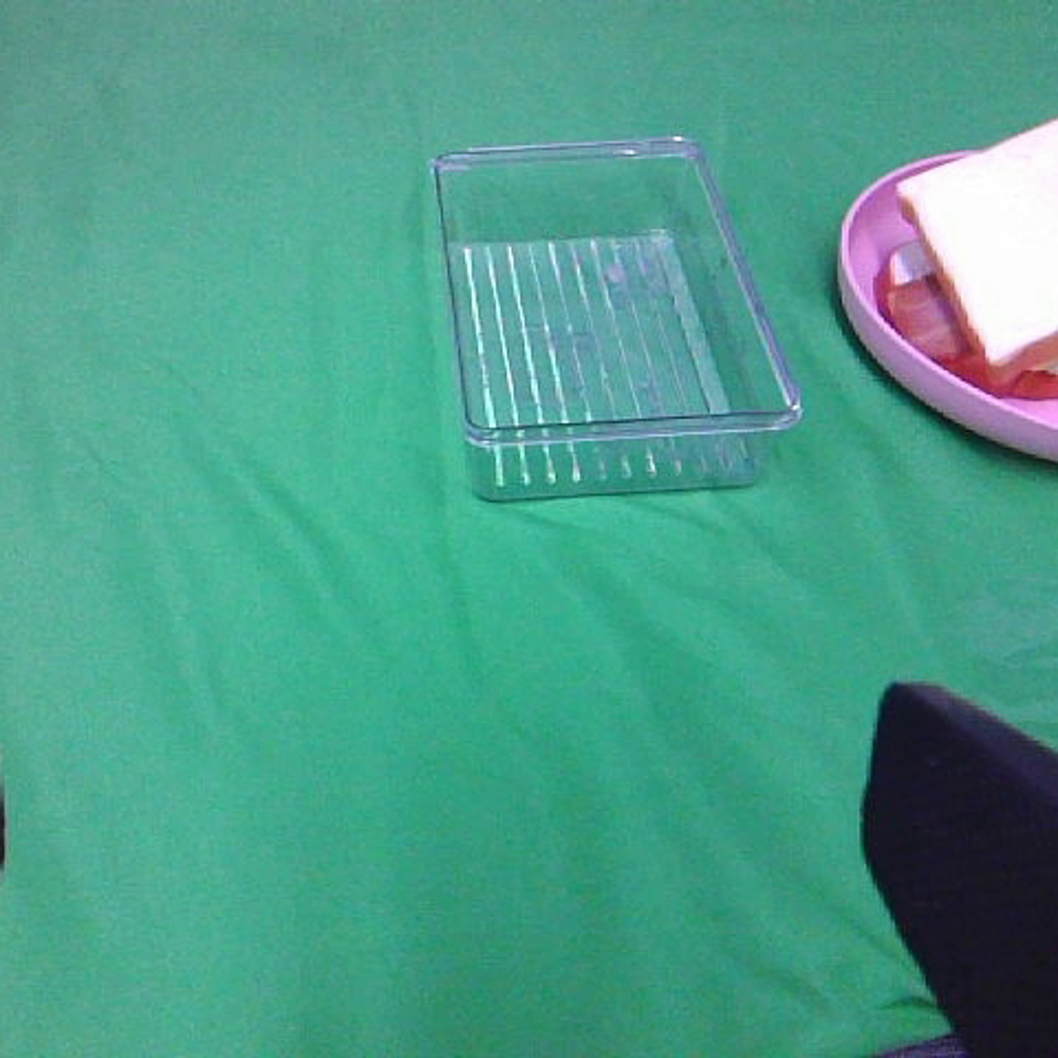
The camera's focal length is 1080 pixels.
What's the actual width across the container seen at (620, 364), in cm? Leave out the unit.
14.1
Give the depth of the container seen at (620, 364) relative to the camera. Report lengths in cm. Leave out the unit.
50.9
